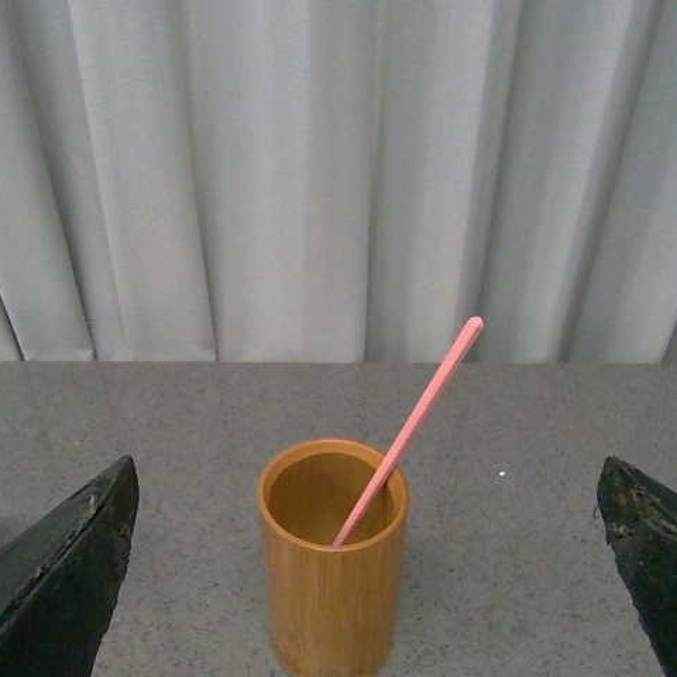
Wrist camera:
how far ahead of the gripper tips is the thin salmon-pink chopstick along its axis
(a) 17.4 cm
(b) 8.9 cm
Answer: a
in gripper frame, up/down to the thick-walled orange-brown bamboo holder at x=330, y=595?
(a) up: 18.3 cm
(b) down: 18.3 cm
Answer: b
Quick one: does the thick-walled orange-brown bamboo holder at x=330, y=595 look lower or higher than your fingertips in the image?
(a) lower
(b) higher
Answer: a
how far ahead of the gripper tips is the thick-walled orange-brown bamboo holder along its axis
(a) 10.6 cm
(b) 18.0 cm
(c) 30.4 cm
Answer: a
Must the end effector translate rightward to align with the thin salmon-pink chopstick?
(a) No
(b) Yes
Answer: b
